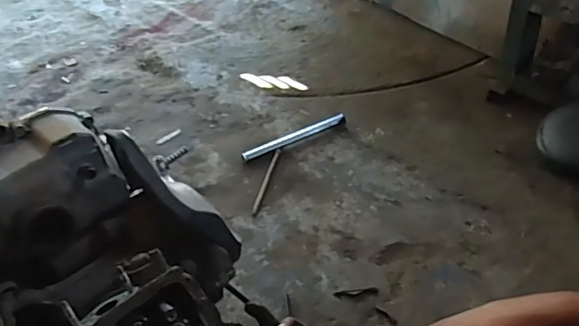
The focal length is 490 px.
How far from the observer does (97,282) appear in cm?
56.1

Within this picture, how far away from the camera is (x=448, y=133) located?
1452 mm

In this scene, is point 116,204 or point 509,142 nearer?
point 116,204

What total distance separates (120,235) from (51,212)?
10.3cm

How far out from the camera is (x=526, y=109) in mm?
1393

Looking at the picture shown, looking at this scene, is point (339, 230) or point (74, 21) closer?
point (339, 230)

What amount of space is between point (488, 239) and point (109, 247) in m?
0.831

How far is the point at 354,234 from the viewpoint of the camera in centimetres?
116.4

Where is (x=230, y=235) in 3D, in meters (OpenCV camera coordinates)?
(-0.073, 0.090, 0.610)

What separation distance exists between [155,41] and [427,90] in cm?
112.8

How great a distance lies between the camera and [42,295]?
0.528m

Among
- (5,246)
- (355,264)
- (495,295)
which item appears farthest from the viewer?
(355,264)

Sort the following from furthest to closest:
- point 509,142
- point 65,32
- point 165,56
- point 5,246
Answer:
point 65,32
point 165,56
point 509,142
point 5,246

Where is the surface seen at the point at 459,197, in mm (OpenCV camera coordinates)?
(411, 84, 1190)

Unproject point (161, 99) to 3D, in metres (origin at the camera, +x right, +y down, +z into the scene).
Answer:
(-0.436, -0.216, 1.680)

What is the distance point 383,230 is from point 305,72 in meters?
0.745

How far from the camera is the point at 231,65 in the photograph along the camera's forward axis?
180.1 cm

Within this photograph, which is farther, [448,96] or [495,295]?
[448,96]

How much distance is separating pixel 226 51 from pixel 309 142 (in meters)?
0.644

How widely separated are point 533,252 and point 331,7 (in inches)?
56.63

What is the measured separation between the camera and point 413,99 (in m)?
1.576

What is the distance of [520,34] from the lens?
1305 millimetres

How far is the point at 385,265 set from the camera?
1088 mm
